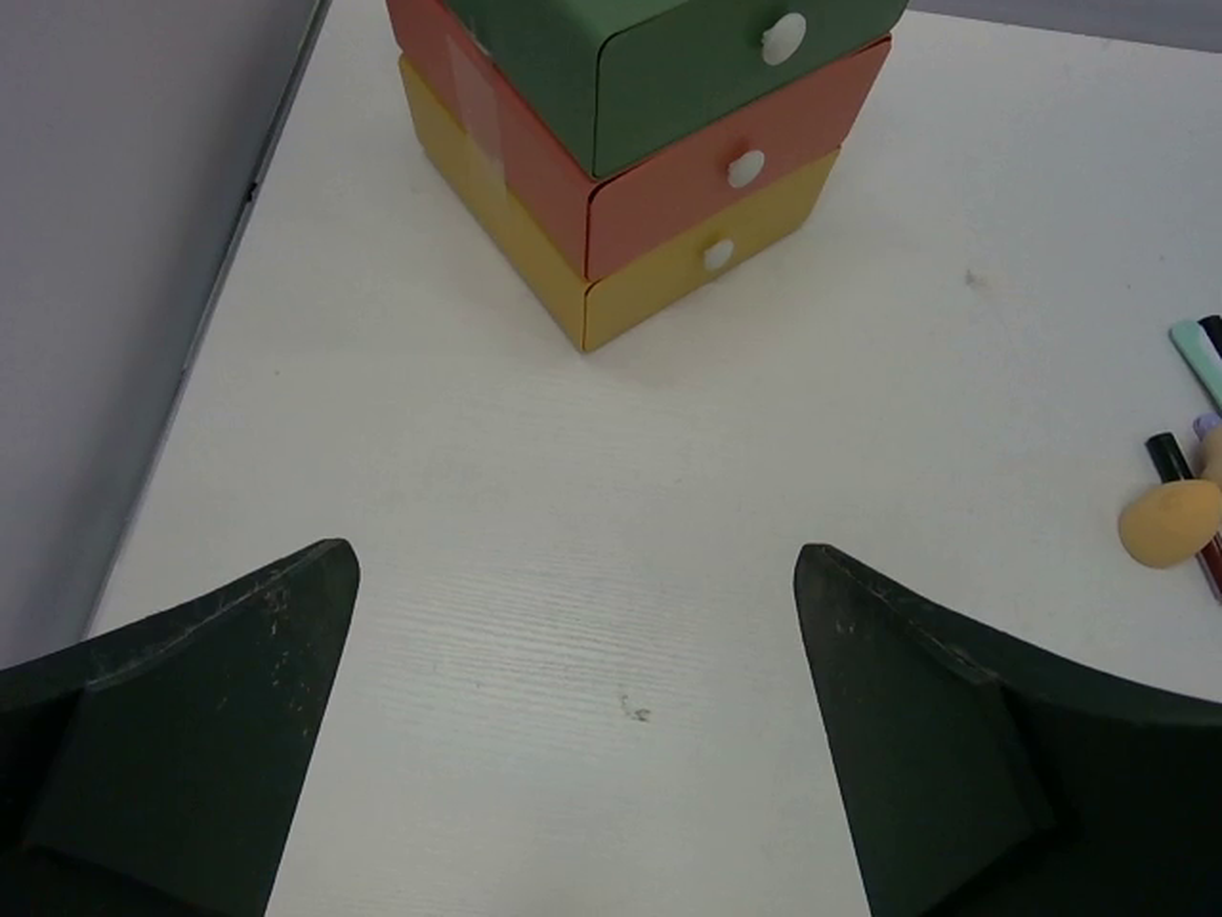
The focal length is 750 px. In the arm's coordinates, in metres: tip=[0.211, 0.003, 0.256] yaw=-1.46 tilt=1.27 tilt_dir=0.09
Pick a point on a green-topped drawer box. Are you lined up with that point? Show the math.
Green-topped drawer box: at (625, 77)
Going straight down, the gripper lands at: (566, 689)
Gap right in the image ≈ 0.016 m
Gap up in the image ≈ 0.191 m
Image right, in the arm's axes = (cos(yaw), sin(yaw)) = (cos(-1.46), sin(-1.46)) = (0.111, -0.994)
Image up, in the arm's axes = (-sin(yaw), cos(yaw)) = (0.994, 0.111)
Move = gap right × image right + gap up × image up = 0.016 × (0.111, -0.994) + 0.191 × (0.994, 0.111) = (0.192, 0.005) m
New position = tip + move = (0.211, 0.003) + (0.192, 0.005) = (0.403, 0.008) m
Length of the move = √(0.192² + 0.005²) = 0.192 m
Lined up (within 0.02 m)? 0.192 ≥ 0.02, so no
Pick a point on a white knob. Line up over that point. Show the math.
White knob: at (783, 39)
Going straight down, the gripper lands at: (566, 689)
Gap right in the image ≈ 0.080 m
Gap up in the image ≈ 0.229 m
Image right, in the arm's axes = (cos(yaw), sin(yaw)) = (cos(-1.46), sin(-1.46)) = (0.111, -0.994)
Image up, in the arm's axes = (-sin(yaw), cos(yaw)) = (0.994, 0.111)
Move = gap right × image right + gap up × image up = 0.080 × (0.111, -0.994) + 0.229 × (0.994, 0.111) = (0.237, -0.054) m
New position = tip + move = (0.211, 0.003) + (0.237, -0.054) = (0.448, -0.051) m
Length of the move = √(0.237² + (-0.054)²) = 0.243 m
Lined up before moving (within 0.02 m)? 0.243 ≥ 0.02, so no
